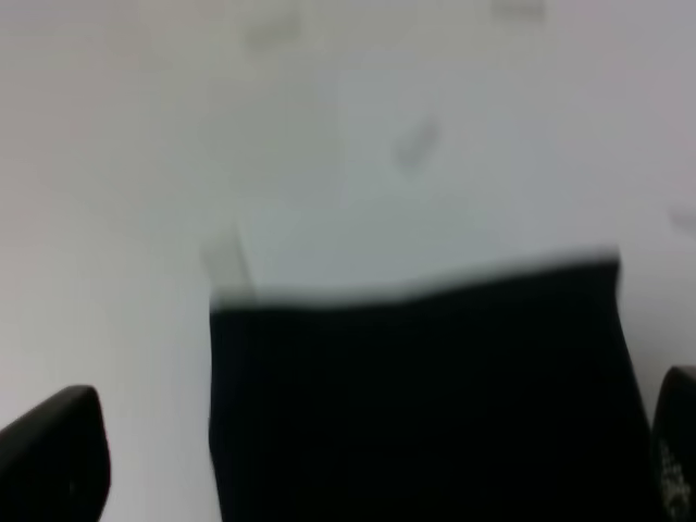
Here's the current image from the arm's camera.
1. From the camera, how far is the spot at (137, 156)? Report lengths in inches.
Around 11.3 in.
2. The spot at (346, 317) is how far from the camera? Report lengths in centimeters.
Somewhere near 26.7 cm.
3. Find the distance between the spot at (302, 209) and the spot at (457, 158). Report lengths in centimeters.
Somewhere around 7.4 cm.
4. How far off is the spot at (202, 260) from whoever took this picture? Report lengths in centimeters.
27.7 cm.
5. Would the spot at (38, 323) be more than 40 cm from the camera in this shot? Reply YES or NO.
NO.
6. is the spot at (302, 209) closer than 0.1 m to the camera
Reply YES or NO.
NO.
